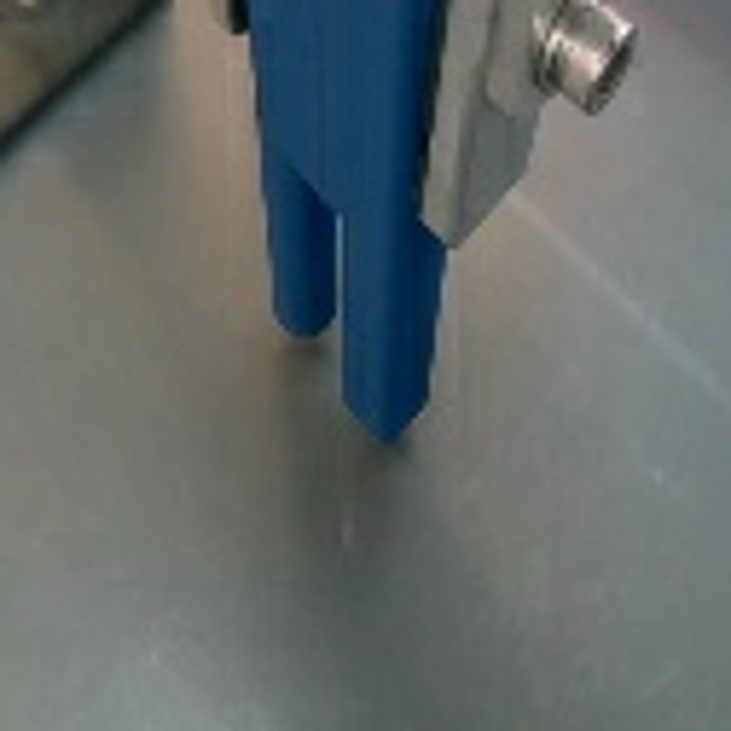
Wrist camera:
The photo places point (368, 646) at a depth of 18.8 centimetres.
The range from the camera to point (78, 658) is 18.5 centimetres.
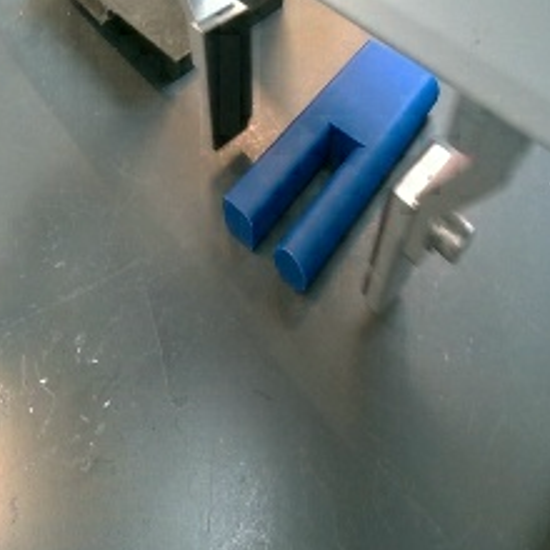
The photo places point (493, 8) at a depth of 6.0 centimetres.
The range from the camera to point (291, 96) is 19.3 centimetres.
